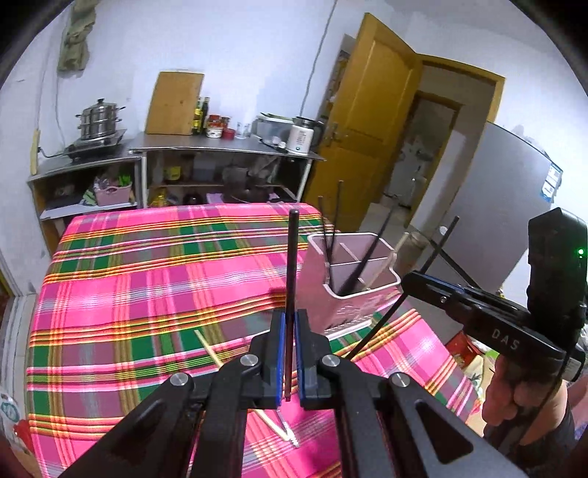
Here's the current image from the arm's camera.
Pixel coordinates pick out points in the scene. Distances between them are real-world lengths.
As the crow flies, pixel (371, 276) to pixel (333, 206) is 1.6 m.
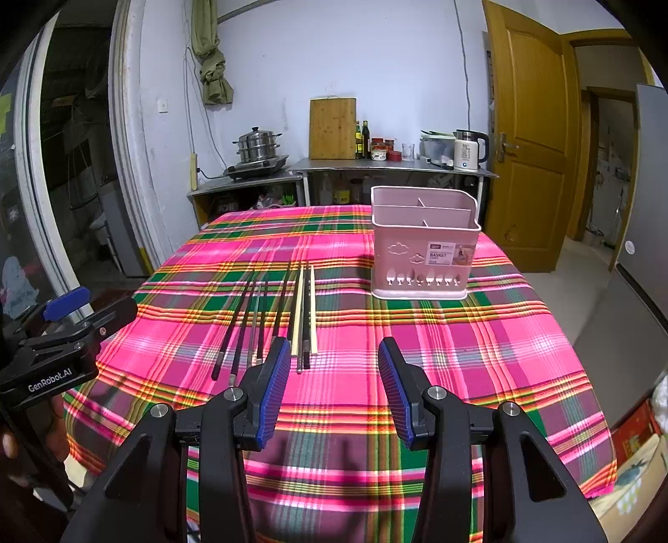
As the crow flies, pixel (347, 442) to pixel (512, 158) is 1.7 m.
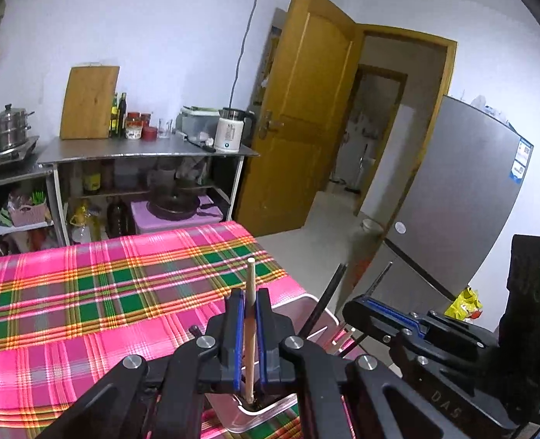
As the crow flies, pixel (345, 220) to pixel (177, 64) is 2.4 m.
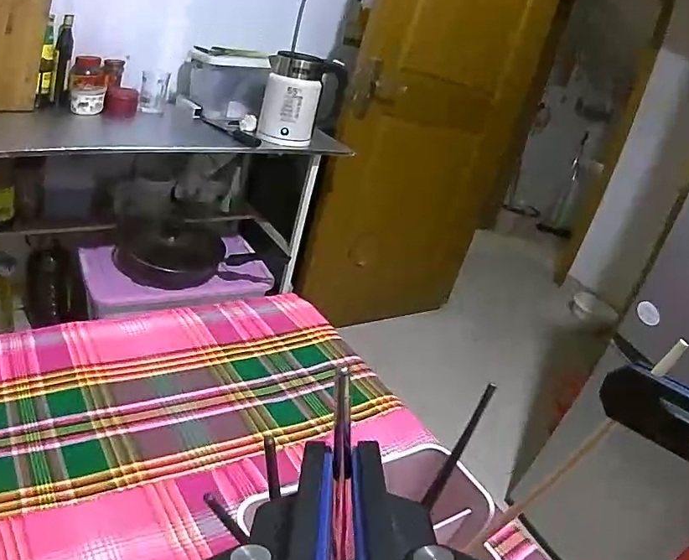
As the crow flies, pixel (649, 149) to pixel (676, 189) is 0.3 m.
